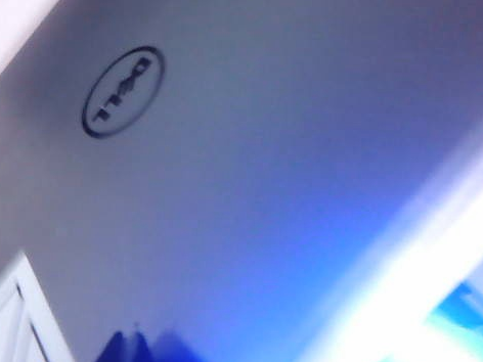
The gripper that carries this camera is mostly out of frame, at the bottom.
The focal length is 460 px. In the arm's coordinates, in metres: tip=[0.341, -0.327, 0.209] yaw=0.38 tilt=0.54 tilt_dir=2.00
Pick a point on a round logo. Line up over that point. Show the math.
Round logo: at (122, 93)
Spot straight below the gripper: (134, 330)
Gap right in the picture: about -0.012 m
Gap up in the picture: about 0.064 m
Picture right, in the arm's axes = (cos(yaw), sin(yaw)) = (cos(0.38), sin(0.38)) = (0.929, 0.371)
Picture up, in the arm's axes = (-sin(yaw), cos(yaw)) = (-0.371, 0.929)
Move = gap right * picture right + gap up * picture up = -0.012 * (0.929, 0.371) + 0.064 * (-0.371, 0.929) = (-0.035, 0.055) m
Target = tip + move = (0.341, -0.327) + (-0.035, 0.055) = (0.306, -0.272) m
Length of the move = sqrt((-0.035)^2 + 0.055^2) = 0.065 m
Lined up already (within 0.02 m)? 0.065 >= 0.02, so no
